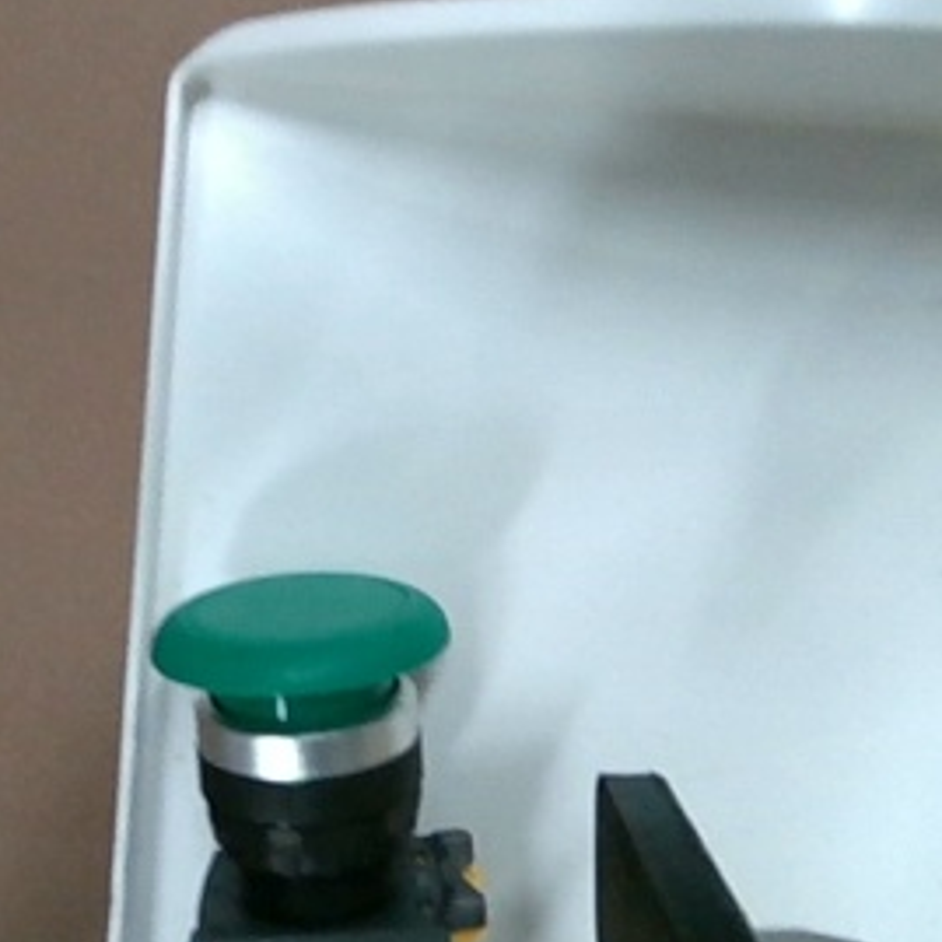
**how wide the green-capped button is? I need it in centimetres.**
Roughly 3.6 cm

